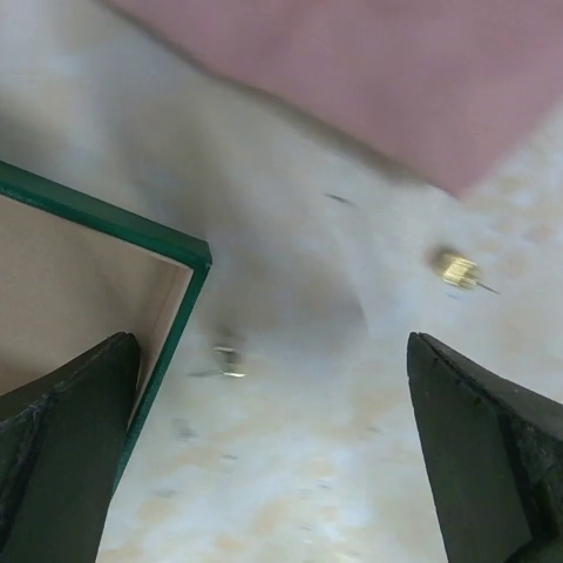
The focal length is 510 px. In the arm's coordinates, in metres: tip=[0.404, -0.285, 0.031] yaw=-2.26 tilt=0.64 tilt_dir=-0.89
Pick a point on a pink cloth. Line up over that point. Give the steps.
Pink cloth: at (436, 76)
Going straight down, the gripper lands at: (264, 331)
Offset right in the image ≈ 0.043 m
Offset up in the image ≈ 0.075 m
Image right, in the arm's axes = (cos(yaw), sin(yaw)) = (cos(-2.26), sin(-2.26)) = (-0.636, -0.772)
Image up, in the arm's axes = (-sin(yaw), cos(yaw)) = (0.772, -0.636)
Move = offset right × image right + offset up × image up = 0.043 × (-0.636, -0.772) + 0.075 × (0.772, -0.636) = (0.031, -0.081) m
New position = tip + move = (0.404, -0.285) + (0.031, -0.081) = (0.435, -0.366) m
Distance to move = √(0.031² + (-0.081)²) = 0.087 m
Lined up to begin with (within 0.02 m)? 0.087 ≥ 0.02, so no
